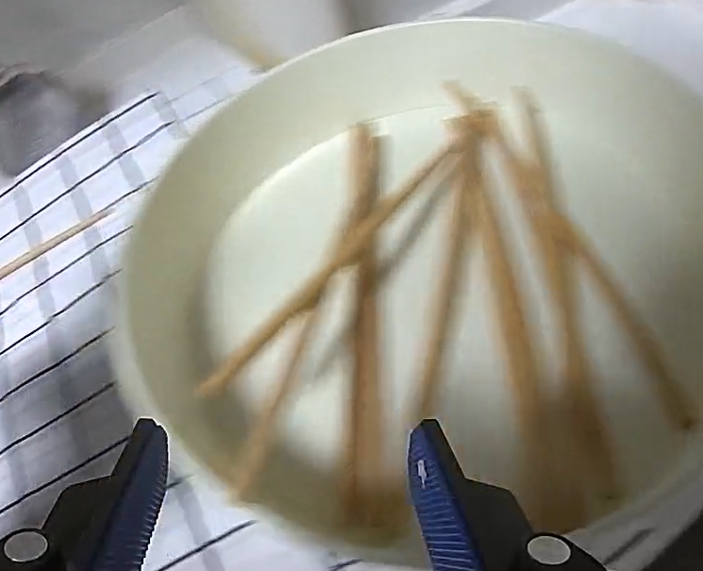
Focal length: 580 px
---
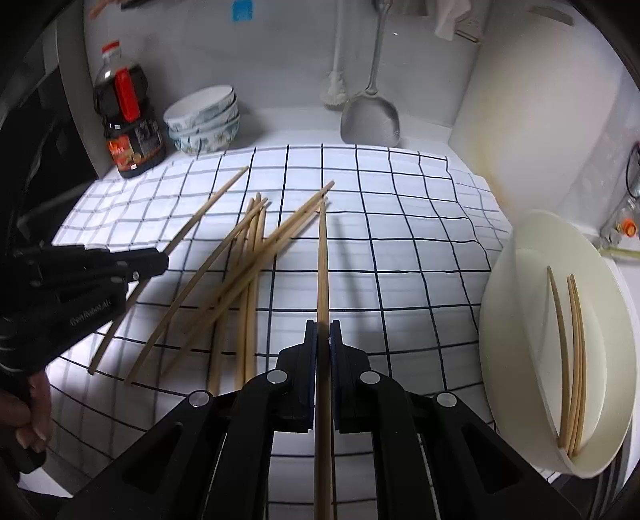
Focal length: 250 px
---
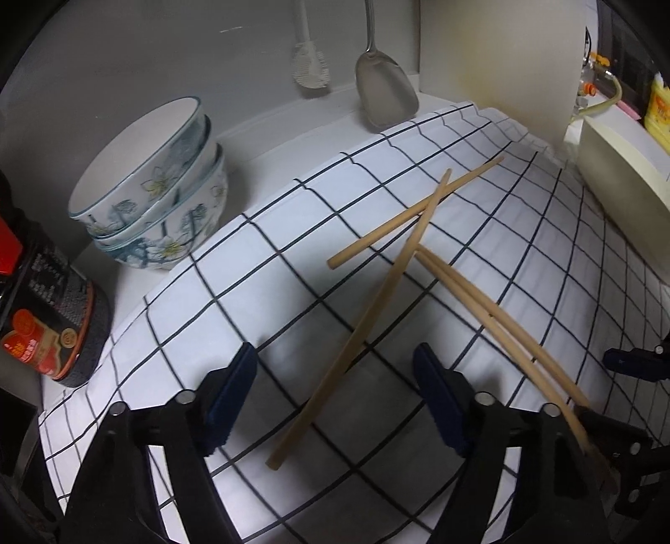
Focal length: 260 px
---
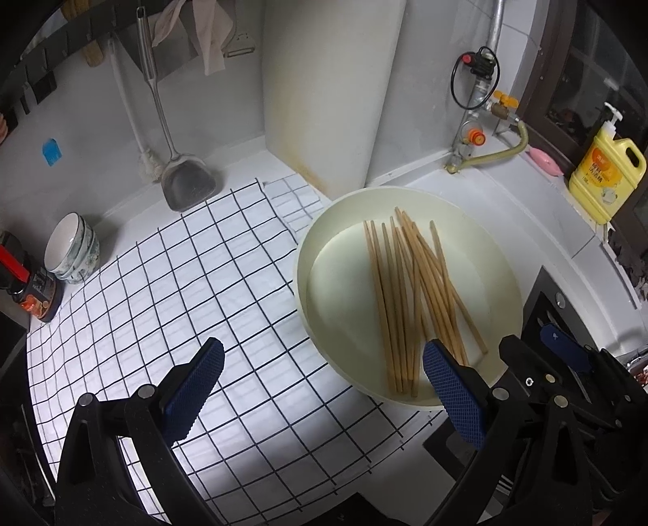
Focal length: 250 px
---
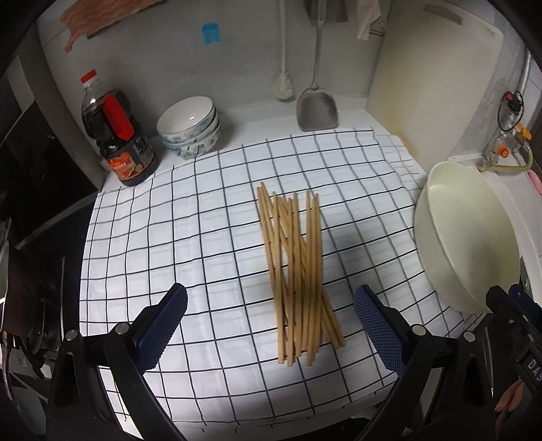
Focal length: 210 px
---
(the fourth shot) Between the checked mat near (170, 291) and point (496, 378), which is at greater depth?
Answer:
The checked mat near (170, 291).
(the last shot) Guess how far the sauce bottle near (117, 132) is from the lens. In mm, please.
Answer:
270 mm.
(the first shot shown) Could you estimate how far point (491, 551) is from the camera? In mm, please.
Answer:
78 mm.
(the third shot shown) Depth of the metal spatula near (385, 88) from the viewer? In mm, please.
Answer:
213 mm.
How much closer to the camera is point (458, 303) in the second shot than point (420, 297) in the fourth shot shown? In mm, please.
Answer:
93 mm.
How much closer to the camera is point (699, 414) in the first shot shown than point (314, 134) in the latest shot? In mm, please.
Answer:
176 mm.
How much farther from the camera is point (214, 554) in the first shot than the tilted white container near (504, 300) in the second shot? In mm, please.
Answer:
93 mm.
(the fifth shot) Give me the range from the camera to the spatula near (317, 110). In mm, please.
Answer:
372 mm.
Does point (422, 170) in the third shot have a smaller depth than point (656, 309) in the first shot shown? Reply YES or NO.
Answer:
YES.
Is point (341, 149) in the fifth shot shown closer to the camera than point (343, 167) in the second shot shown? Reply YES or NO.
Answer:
NO.
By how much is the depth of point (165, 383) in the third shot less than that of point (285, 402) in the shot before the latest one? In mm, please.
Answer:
140 mm.
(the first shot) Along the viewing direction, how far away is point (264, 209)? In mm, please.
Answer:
332 mm.
